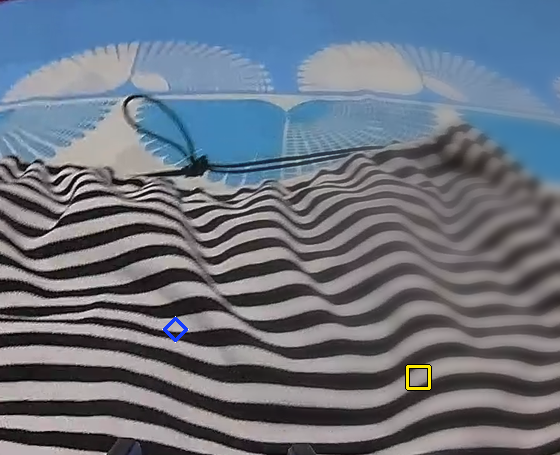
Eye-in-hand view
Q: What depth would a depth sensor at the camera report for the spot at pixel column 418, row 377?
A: 22.0 centimeters.
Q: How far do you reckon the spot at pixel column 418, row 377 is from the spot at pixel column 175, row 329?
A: 10.2 centimeters.
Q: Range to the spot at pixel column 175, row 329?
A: 22.2 centimeters.
